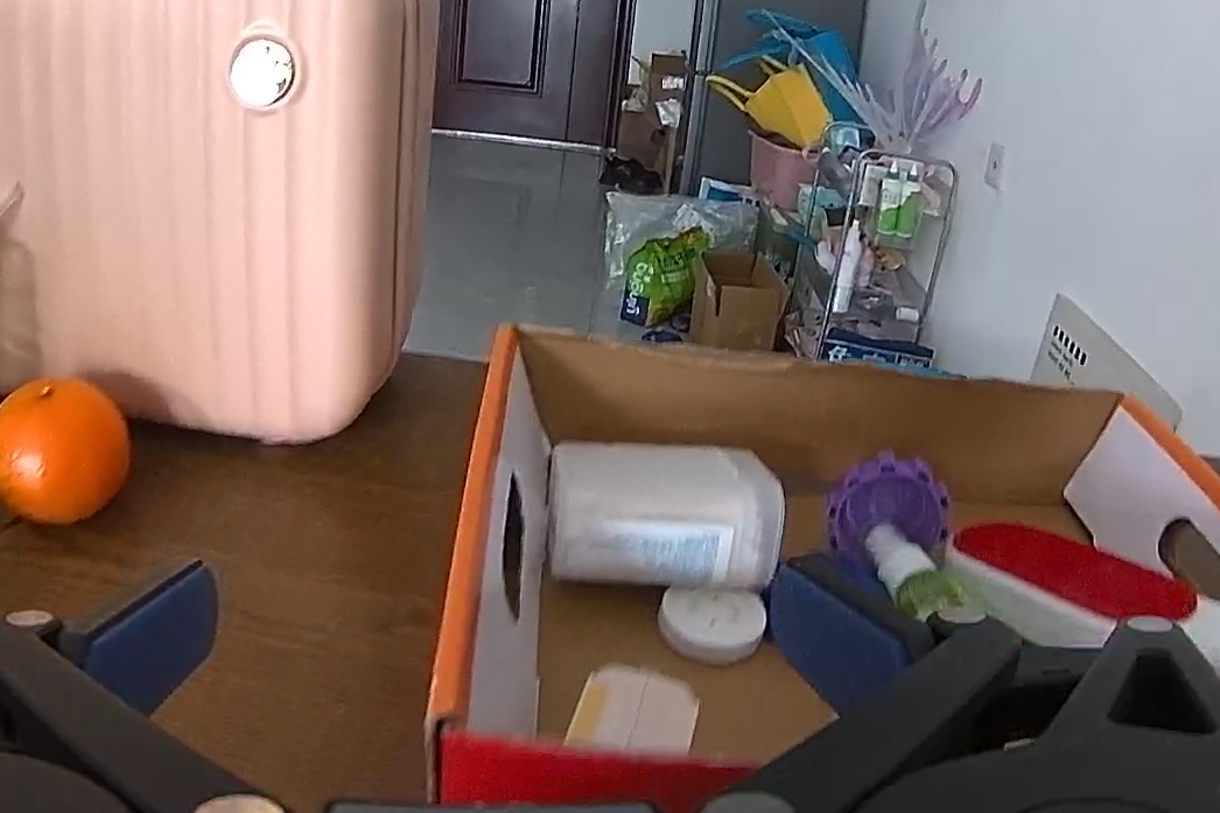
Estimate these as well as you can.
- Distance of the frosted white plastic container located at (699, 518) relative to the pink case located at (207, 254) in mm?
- 219 mm.
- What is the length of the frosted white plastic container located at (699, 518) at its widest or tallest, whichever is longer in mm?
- 86 mm.
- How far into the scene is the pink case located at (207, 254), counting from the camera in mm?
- 344 mm.
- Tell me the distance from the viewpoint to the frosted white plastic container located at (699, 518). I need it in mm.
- 302 mm.
